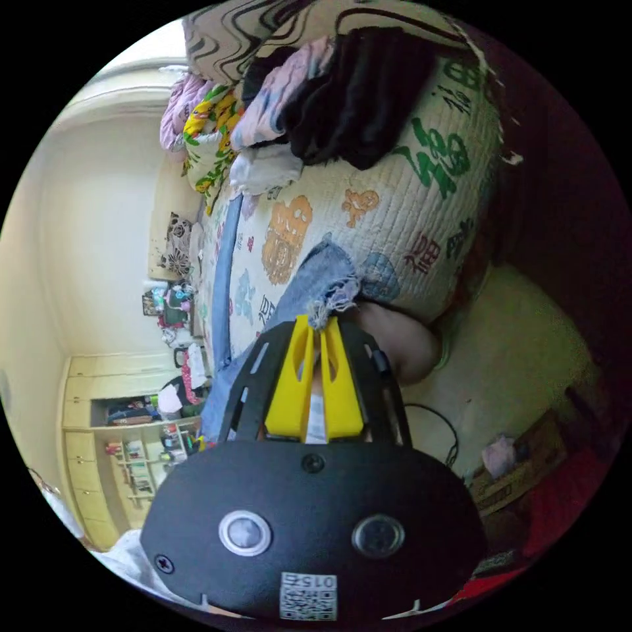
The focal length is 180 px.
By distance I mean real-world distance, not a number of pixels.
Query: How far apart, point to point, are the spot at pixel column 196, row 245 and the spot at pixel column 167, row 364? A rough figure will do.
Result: 2119 mm
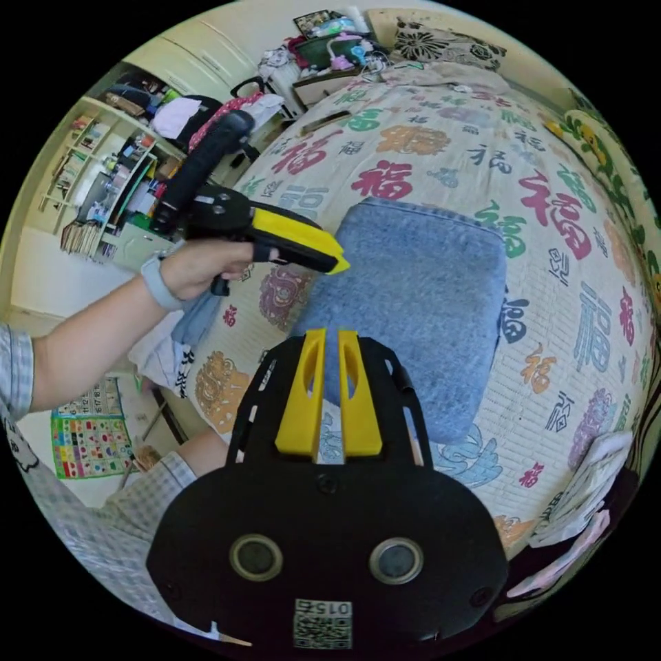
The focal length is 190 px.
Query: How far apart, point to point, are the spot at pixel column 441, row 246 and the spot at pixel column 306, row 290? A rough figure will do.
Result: 224 mm
